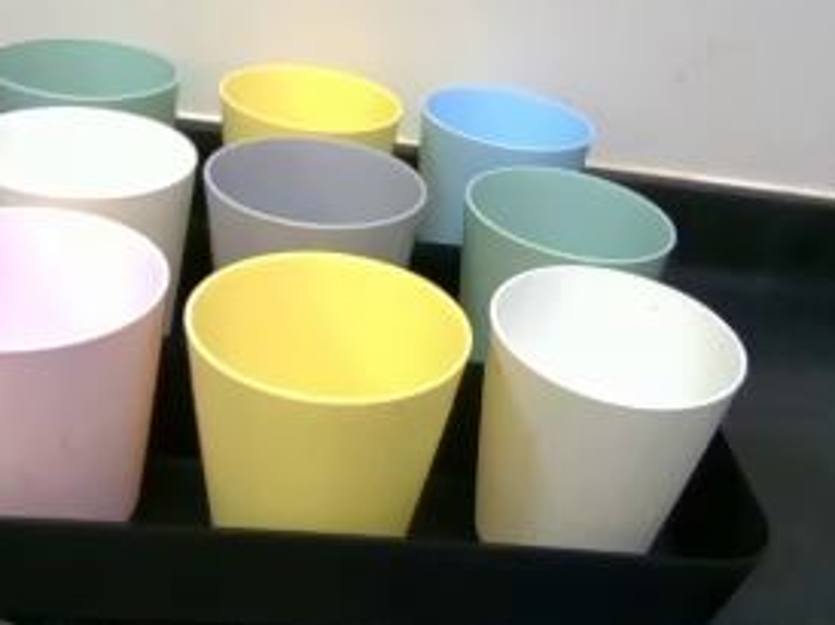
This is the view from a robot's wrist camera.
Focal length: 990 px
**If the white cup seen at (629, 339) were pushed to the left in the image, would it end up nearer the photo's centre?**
yes

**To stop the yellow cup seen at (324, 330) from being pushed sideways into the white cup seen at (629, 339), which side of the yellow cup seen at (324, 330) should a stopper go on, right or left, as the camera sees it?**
right

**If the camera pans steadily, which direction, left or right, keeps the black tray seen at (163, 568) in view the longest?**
left

